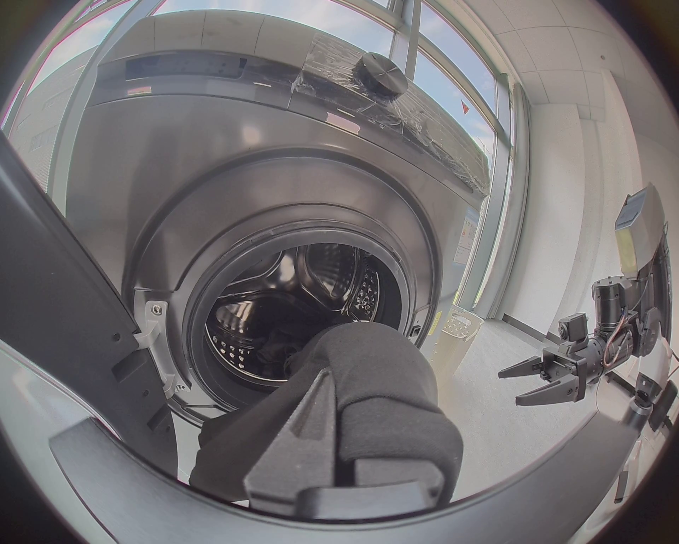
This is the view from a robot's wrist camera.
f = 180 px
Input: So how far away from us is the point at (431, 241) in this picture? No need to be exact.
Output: roughly 26 cm
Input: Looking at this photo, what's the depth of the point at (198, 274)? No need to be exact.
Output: roughly 14 cm
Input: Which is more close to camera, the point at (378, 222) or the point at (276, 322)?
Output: the point at (378, 222)
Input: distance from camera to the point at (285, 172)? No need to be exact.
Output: roughly 15 cm
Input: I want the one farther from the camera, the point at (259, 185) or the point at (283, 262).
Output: the point at (283, 262)
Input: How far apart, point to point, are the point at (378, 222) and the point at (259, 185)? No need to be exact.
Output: roughly 14 cm
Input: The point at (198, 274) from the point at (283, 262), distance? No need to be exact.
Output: roughly 32 cm
